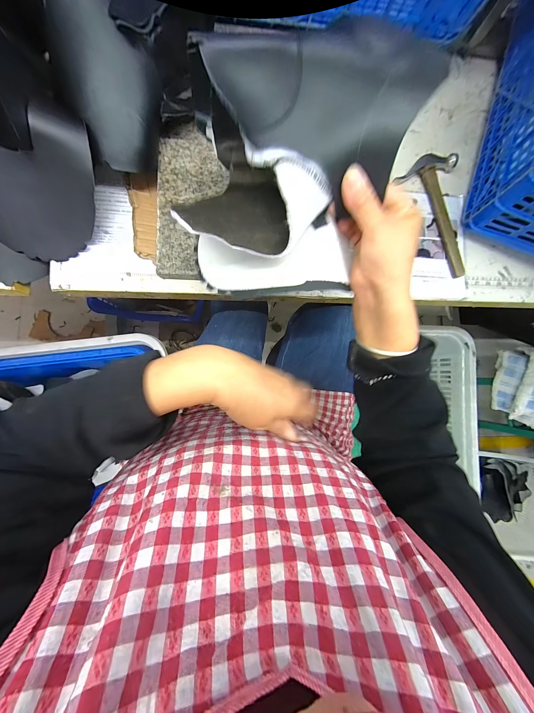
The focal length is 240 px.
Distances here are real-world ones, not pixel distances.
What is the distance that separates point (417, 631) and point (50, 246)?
60.4 centimetres

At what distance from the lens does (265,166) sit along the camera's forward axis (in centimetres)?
20.7

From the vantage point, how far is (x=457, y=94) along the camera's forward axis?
49.5 centimetres

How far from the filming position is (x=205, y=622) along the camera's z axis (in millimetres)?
137

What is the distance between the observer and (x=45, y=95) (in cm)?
31.0

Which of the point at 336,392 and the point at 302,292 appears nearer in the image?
the point at 302,292

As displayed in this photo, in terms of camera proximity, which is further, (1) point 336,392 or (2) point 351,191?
(1) point 336,392

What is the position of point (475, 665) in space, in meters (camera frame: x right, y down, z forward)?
(0.119, 0.177, 0.135)

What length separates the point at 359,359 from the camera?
0.284m

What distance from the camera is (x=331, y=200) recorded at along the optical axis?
0.783 ft

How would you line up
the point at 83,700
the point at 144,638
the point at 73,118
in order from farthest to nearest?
the point at 73,118, the point at 144,638, the point at 83,700

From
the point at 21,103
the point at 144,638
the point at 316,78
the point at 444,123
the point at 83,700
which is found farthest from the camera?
the point at 444,123

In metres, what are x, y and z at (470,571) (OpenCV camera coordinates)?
(0.145, 0.153, 0.168)

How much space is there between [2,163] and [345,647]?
59.8cm

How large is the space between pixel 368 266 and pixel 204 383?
199 millimetres

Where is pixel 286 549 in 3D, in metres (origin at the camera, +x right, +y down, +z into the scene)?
(0.013, 0.133, 0.162)

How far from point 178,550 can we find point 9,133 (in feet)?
1.571

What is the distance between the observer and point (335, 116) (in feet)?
0.680

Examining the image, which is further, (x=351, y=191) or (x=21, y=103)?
(x=21, y=103)

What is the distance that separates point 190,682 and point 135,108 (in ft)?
1.915

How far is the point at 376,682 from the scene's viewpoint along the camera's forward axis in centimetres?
12.0

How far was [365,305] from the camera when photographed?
26.9 centimetres

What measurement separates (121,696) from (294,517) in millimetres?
122
